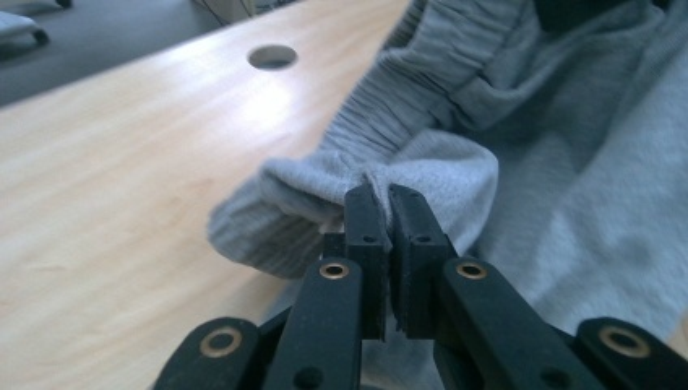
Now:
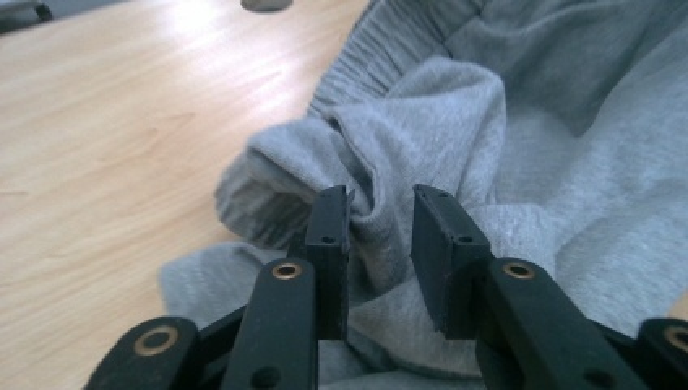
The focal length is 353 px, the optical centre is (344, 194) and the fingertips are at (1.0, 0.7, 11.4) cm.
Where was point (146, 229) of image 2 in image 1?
[177, 303]
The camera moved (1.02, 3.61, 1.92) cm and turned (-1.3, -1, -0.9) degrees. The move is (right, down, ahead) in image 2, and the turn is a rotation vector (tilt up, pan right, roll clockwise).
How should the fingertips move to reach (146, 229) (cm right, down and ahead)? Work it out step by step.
Match in image 1: (177, 303)
Lens distortion: small
Corrected for the turn = (177, 303) rotated by (1.3, 1, 0.9) degrees = (184, 291)
Shift in y = 291 − 229 = 62 px
Pixels from centre = 291 − 194 = 97 px
Depth = (focal length × move down − pixels from centre × move ahead) / shift = (353 × 3.61 − 97 × 1.92) / 62 = (1274.33 − 186.24) / 62 = 1088.09 / 62 = 17.5 cm
Right of the camera = (x − centre x) × depth / focal length = (146 − 344) × 17.5 / 353 = -9.8 cm
Down from the camera = (y − centre y) × depth / focal length = (229 − 194) × 17.5 / 353 = 1.7 cm
Offset = (right, down, depth) − fingertips = (-9.8, 1.7, 17.5) − (1.0, 0.7, 11.4) = (-10.8, 1.0, 6.1) cm
Is that point where the fingertips would close? no
